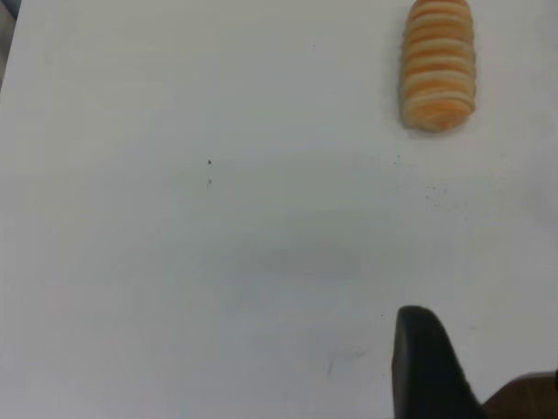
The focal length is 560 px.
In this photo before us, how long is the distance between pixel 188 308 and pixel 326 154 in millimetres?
179

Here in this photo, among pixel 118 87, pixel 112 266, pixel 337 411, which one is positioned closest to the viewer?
pixel 337 411

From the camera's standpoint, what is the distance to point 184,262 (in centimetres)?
45.9

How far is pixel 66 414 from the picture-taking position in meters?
0.414

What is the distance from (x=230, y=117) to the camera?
0.522 meters

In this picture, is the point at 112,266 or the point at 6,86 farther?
the point at 6,86

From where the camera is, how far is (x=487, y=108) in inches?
19.81

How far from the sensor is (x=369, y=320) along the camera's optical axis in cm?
42.4

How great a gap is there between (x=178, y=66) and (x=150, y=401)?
0.315 m

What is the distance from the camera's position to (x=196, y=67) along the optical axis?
1.813 ft

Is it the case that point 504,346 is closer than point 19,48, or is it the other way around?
point 504,346

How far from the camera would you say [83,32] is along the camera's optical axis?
1.920ft

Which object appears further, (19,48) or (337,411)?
(19,48)

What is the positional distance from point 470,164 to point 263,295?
0.208 m

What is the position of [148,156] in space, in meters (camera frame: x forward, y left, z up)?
(0.509, 0.118, 0.048)

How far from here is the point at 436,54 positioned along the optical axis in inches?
18.88

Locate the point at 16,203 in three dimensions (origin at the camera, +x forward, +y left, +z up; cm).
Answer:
(49.8, 22.9, 0.5)

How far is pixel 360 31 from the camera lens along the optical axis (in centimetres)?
55.7

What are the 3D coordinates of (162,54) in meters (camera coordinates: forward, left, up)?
(0.564, 0.116, 0.154)

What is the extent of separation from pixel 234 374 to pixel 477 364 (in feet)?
0.579

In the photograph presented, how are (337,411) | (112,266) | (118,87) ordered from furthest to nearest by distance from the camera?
(118,87)
(112,266)
(337,411)

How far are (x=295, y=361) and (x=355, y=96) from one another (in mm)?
250

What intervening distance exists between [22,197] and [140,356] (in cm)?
18.7
